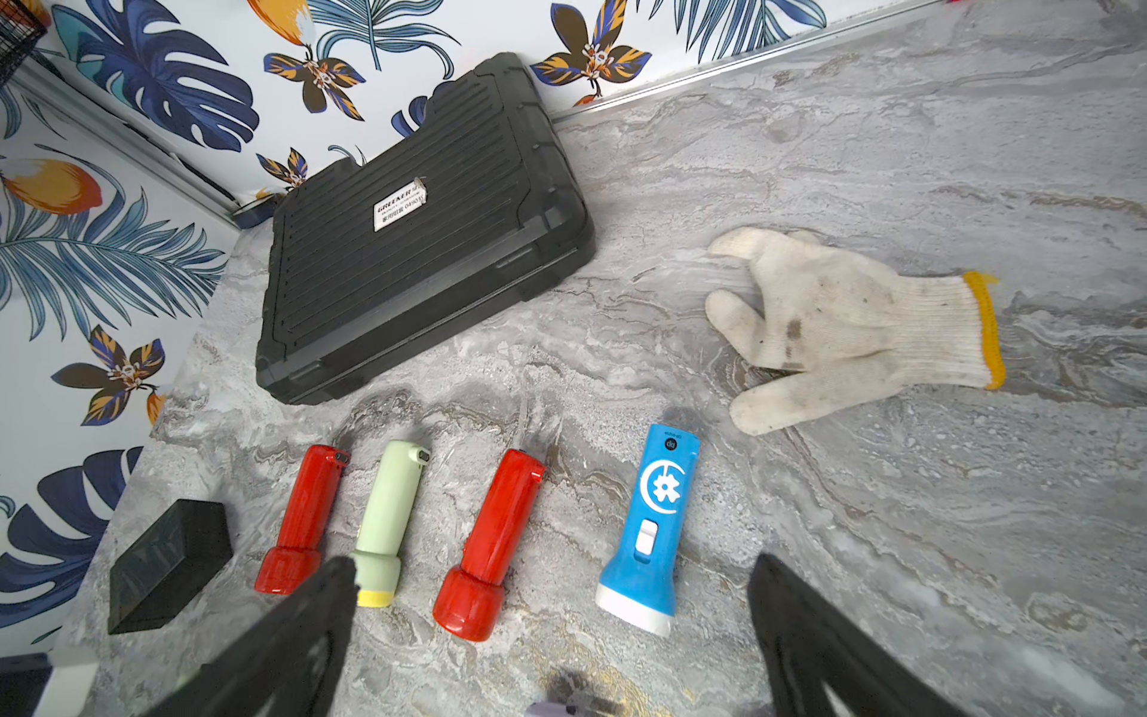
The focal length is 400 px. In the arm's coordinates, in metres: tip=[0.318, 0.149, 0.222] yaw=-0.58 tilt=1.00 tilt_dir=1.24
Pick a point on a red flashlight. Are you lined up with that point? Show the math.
Red flashlight: at (472, 593)
Where the gripper would land if it went straight down: (662, 580)
Gap right in the image: about -0.131 m
Gap up in the image: about -0.009 m
Image right, in the arm's axes = (cos(yaw), sin(yaw)) = (cos(-0.58), sin(-0.58)) = (0.836, -0.548)
Image up, in the arm's axes = (-sin(yaw), cos(yaw)) = (0.548, 0.836)
Move = gap right * image right + gap up * image up = -0.131 * (0.836, -0.548) + (-0.009) * (0.548, 0.836) = (-0.114, 0.064) m
Goal = tip + move = (0.318, 0.149) + (-0.114, 0.064) = (0.204, 0.213) m
Length of the move = sqrt((-0.114)^2 + 0.064^2) = 0.131 m
Lined up (within 0.02 m)? 0.131 >= 0.02, so no
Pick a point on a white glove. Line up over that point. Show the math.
White glove: at (874, 332)
Where the gripper would land if it went straight down: (662, 580)
Gap right in the image: about 0.151 m
Gap up in the image: about 0.137 m
Image right, in the arm's axes = (cos(yaw), sin(yaw)) = (cos(-0.58), sin(-0.58)) = (0.836, -0.548)
Image up, in the arm's axes = (-sin(yaw), cos(yaw)) = (0.548, 0.836)
Move = gap right * image right + gap up * image up = 0.151 * (0.836, -0.548) + 0.137 * (0.548, 0.836) = (0.201, 0.032) m
Goal = tip + move = (0.318, 0.149) + (0.201, 0.032) = (0.519, 0.181) m
Length of the move = sqrt(0.201^2 + 0.032^2) = 0.204 m
Lined up already (within 0.02 m)? 0.204 >= 0.02, so no
